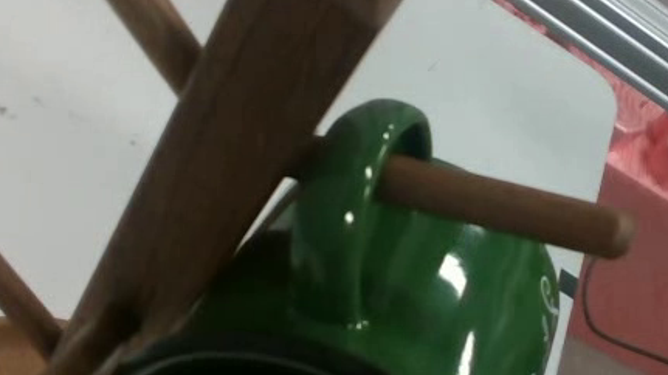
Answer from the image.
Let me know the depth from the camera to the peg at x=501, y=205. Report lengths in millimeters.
170 millimeters
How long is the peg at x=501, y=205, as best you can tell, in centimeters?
4.8 centimeters
